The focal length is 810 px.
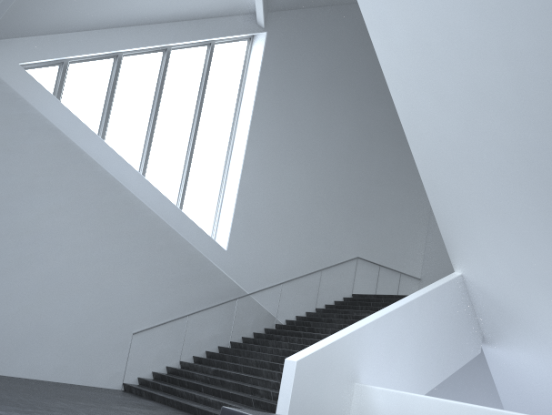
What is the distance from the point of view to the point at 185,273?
19.2m

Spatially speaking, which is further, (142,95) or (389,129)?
(389,129)

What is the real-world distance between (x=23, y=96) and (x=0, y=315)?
439cm

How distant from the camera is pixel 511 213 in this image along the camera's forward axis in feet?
45.9

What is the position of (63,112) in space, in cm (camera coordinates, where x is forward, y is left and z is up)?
(1686, 445, 198)

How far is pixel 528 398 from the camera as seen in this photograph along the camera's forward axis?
1834cm

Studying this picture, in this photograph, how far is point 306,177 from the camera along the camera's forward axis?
22.3 m

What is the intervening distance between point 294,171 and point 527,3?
11911 mm

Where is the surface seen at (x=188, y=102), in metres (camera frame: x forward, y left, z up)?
(20.09, 2.17, 2.61)

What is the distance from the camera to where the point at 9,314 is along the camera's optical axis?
15.9 m

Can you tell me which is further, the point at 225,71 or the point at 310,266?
the point at 310,266

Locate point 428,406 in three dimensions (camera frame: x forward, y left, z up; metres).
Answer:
(11.93, -2.27, -2.95)

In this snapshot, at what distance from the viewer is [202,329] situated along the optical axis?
19537 millimetres

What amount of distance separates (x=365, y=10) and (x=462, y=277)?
20.9ft

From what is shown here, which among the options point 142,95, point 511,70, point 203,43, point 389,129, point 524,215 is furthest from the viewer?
point 389,129

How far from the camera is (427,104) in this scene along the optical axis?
13945 millimetres

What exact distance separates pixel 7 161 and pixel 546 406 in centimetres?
1263

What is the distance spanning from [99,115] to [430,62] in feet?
27.1

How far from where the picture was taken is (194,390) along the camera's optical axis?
16.5m

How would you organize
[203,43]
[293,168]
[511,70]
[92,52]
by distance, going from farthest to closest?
[293,168], [203,43], [92,52], [511,70]

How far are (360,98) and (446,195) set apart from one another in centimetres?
912

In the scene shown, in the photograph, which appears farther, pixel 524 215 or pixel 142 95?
pixel 142 95

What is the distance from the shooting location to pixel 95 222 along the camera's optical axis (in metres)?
17.4
